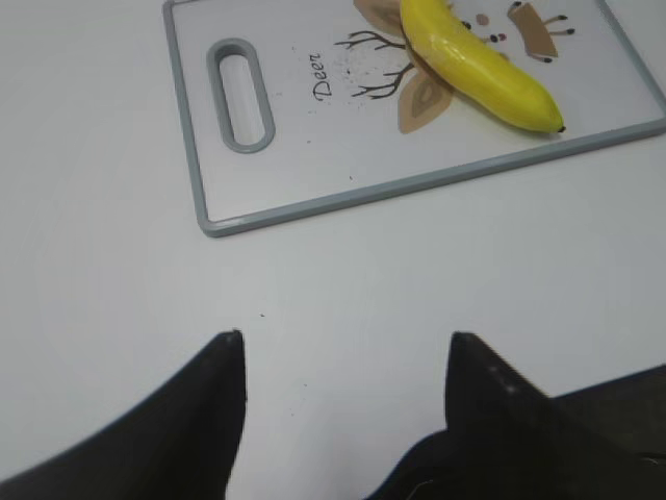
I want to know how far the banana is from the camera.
0.379 meters
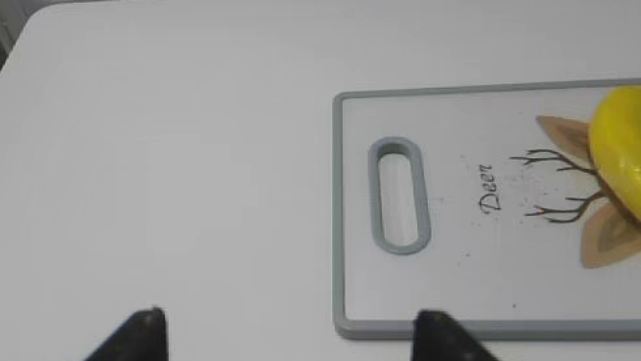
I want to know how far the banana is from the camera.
0.428 meters
